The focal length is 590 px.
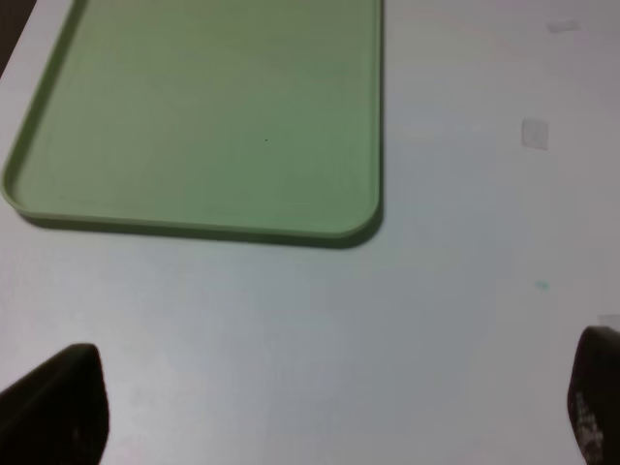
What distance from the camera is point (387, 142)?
1.475ft

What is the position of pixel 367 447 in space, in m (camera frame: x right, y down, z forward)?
(0.033, 0.123, 0.336)

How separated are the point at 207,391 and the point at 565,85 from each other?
0.369 m

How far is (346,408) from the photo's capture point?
34.6 centimetres

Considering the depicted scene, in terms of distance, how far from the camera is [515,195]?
1.407 ft

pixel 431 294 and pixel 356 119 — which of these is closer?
pixel 431 294

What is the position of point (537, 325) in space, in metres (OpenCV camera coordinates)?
(0.145, 0.061, 0.378)

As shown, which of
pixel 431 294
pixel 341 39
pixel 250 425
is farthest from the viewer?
pixel 341 39

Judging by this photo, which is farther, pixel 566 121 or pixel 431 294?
pixel 566 121

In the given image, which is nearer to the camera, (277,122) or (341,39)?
(277,122)

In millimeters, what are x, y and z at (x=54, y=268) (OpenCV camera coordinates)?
(-165, 25, 386)

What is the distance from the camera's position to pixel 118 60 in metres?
0.478

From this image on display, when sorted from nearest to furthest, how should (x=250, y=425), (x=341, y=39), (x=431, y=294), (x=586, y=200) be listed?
(x=250, y=425) < (x=431, y=294) < (x=586, y=200) < (x=341, y=39)

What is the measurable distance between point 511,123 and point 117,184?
0.301 meters

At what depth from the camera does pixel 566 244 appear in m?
0.409

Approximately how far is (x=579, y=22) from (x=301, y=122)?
27.5 cm

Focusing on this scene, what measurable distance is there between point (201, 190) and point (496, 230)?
8.24 inches

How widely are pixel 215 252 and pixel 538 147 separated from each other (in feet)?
0.839

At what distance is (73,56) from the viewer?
479 millimetres

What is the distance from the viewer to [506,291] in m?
0.389

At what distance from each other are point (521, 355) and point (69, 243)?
301 mm

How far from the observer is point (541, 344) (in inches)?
14.63

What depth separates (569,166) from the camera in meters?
0.444
